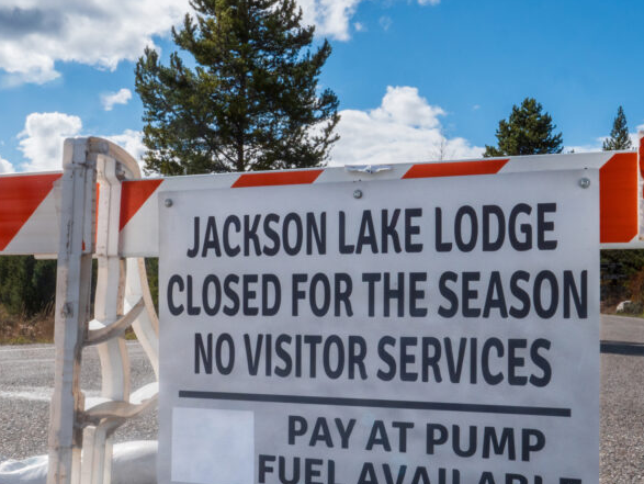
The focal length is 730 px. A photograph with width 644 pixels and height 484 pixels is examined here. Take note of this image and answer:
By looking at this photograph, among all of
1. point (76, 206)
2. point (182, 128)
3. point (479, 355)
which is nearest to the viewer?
point (479, 355)

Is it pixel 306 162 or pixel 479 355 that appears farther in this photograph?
pixel 306 162

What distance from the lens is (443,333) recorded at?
2265 mm

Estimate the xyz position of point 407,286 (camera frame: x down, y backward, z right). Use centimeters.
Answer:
(14, -232, 27)

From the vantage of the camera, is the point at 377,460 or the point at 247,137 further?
the point at 247,137

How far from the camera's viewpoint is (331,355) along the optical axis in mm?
2367

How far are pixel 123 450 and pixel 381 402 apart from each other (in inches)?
65.2

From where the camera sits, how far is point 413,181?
2.36m

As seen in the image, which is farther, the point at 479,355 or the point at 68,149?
the point at 68,149

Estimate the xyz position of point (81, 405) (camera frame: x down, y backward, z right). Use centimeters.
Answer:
(64, -277, -94)

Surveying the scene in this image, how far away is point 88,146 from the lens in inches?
108

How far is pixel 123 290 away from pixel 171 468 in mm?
909

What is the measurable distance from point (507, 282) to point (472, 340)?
0.68 feet

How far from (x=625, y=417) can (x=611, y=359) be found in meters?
6.04

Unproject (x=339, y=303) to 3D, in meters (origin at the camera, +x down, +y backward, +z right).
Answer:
(0.20, -2.39, 0.06)

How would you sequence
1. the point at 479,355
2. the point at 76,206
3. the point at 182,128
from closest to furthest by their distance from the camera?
the point at 479,355 < the point at 76,206 < the point at 182,128

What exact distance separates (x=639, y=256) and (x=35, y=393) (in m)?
49.3

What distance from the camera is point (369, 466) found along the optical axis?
7.55ft

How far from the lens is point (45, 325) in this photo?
20686mm

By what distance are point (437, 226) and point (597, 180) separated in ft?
1.59

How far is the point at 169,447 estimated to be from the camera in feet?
8.23

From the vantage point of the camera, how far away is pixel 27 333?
18495 millimetres

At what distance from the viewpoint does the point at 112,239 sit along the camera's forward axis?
2867 millimetres
